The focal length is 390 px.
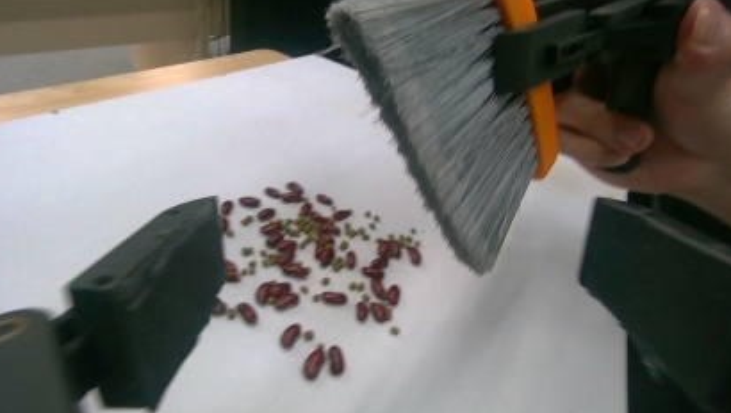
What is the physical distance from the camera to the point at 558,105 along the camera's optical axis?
218mm

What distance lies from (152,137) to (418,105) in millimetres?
307

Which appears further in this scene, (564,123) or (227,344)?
(564,123)

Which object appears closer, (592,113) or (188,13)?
(592,113)

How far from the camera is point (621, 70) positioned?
0.565ft

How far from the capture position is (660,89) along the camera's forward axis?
0.191 metres

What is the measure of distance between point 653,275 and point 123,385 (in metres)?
0.098

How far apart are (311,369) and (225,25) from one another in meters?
1.731

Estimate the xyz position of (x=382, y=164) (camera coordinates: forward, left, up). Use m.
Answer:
(0.388, -0.017, 0.042)

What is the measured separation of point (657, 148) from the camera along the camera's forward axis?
0.221m

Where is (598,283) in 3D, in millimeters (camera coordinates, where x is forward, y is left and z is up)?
(90, -54, -18)

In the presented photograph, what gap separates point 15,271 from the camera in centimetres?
20.9

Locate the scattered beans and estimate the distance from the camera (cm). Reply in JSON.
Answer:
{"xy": [328, 255], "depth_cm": 26.3}

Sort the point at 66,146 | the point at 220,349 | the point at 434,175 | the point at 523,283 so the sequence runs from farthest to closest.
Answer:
the point at 66,146 → the point at 523,283 → the point at 220,349 → the point at 434,175

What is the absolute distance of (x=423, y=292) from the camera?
0.848 feet

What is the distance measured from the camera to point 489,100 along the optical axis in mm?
147

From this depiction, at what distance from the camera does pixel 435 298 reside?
25.7 centimetres

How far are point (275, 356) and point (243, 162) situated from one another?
194 mm
